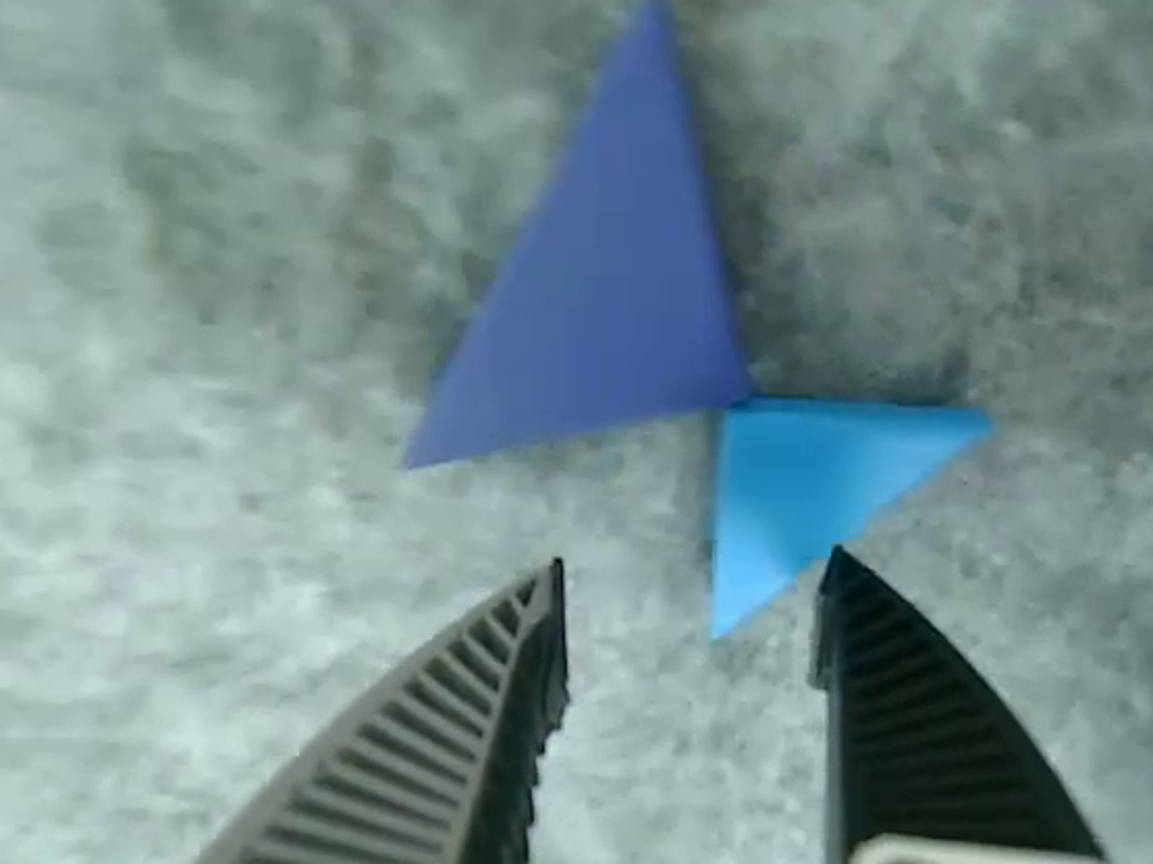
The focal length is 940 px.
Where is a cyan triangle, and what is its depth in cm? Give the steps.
Position in the image: (811, 474)
Edge pixels: (754, 399), (857, 535)
Size in the image = √((857 − 754)² + (535 − 399)²) = 171 px
Real size ≈ 2.4 cm
Distance from the camera = focal length × real size / size in the image = 940 × 2.4 / 171 = 13.2 cm
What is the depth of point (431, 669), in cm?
10.4
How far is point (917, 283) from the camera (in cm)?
12.7
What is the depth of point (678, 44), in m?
0.118
